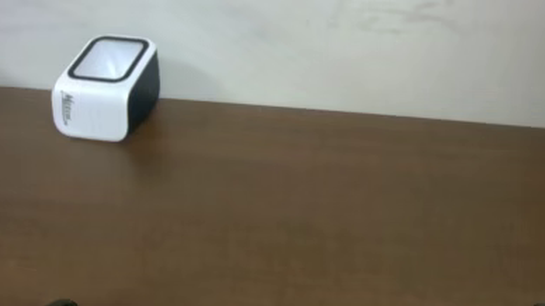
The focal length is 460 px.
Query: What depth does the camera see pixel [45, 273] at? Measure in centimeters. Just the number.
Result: 35.0
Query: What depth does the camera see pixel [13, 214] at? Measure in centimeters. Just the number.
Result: 41.4
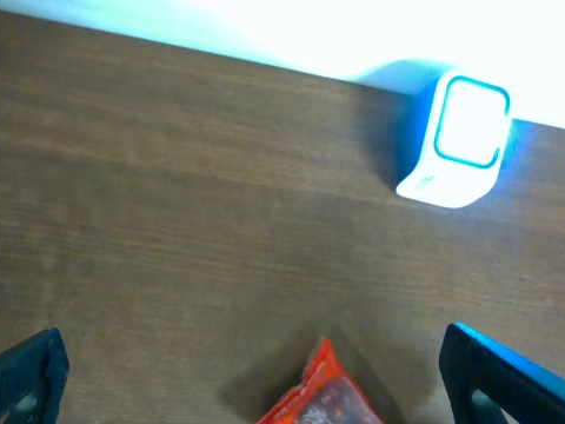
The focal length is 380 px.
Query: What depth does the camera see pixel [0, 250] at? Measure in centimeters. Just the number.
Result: 32.7
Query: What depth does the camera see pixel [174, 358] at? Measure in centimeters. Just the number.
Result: 34.1
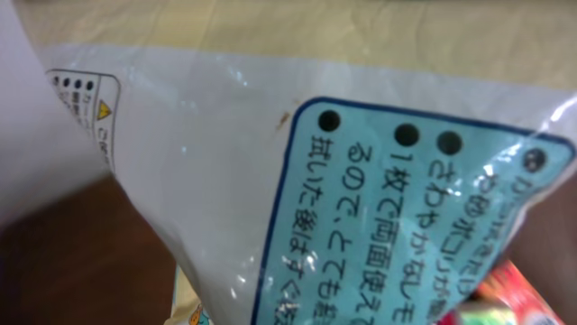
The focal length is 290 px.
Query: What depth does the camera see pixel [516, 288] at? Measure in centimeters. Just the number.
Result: 33.3
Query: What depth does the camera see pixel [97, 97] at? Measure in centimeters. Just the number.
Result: 8.3
